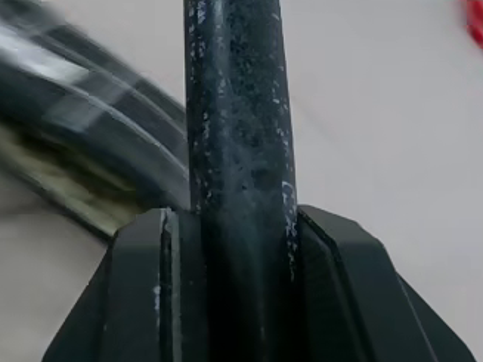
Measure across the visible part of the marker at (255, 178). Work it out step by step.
Physical span ≈ 1.6 cm
Edges: (191, 183), (294, 175)
Span in the image = √((294 − 191)² + (183 − 175)²) = 103 px
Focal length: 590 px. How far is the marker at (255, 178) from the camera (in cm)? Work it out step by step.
Distance from the camera = focal length × physical span / span in the image = 590 × 1.6 / 103 = 9.2 cm
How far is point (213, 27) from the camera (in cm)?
10.1
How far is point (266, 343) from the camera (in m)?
0.077
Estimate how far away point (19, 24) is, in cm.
22.3
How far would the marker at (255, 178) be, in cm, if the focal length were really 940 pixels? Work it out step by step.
Distance from the camera = focal length × physical span / span in the image = 940 × 1.6 / 103 = 14.6 cm
